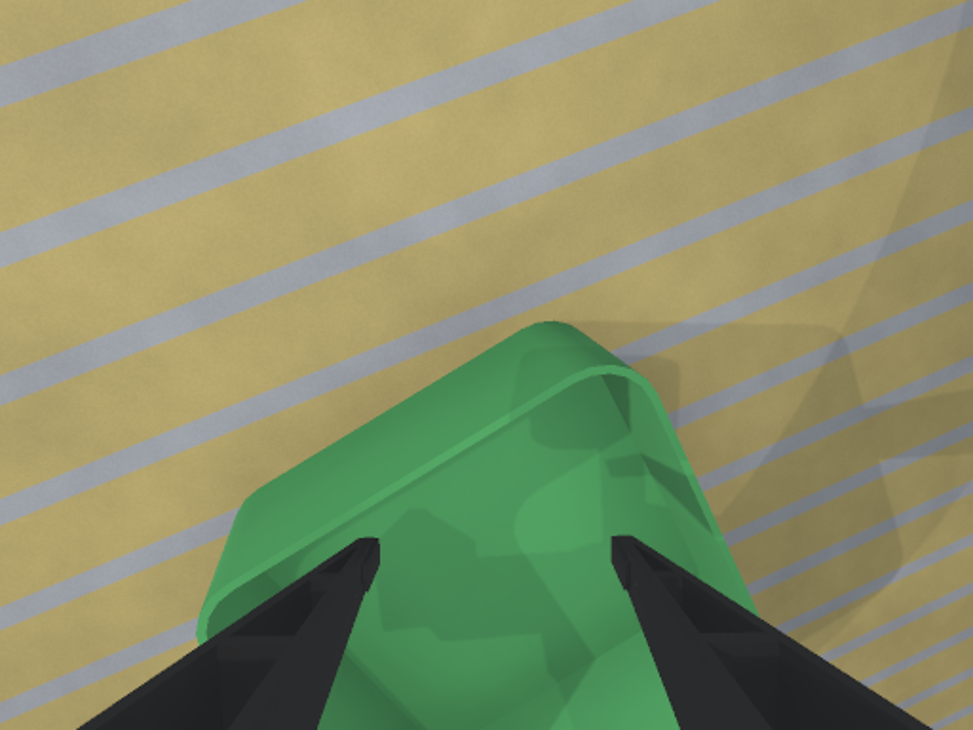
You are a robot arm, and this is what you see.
**Question:** Would the gripper have to move left or right to meet the surface at x=688, y=128?
**Answer:** Hmm, right.

**Question:** Quick one: gripper-relative move to the surface at x=54, y=628, all three components?
**Answer:** Go 15.5 centimeters left, 4.5 centimeters down and 3.1 centimeters forward.

**Question:** How far in front of the end effector tip, along its axis, is the surface at x=451, y=679?
**Answer:** Still 6.9 centimeters.

**Question:** distance from camera to the tray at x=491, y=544?
**Answer:** I'd say 21.6 centimeters.

